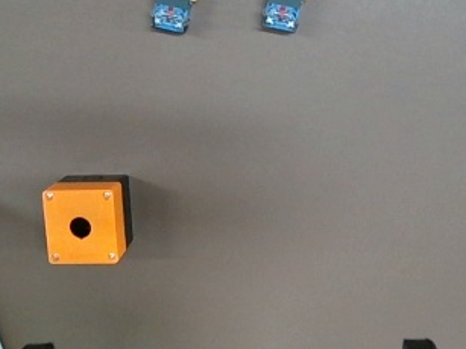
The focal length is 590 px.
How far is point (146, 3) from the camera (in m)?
0.607
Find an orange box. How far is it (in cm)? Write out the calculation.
Pixel: (85, 207)
Edges: (85, 177), (90, 263)
Size in the image = √((90 - 85)² + (263 - 177)²) = 86 px
Real size ≈ 8.8 cm
Depth = focal length × real size / size in the image = 590 × 8.8 / 86 = 60.4 cm
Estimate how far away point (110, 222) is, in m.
0.587
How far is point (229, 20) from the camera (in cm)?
60.8
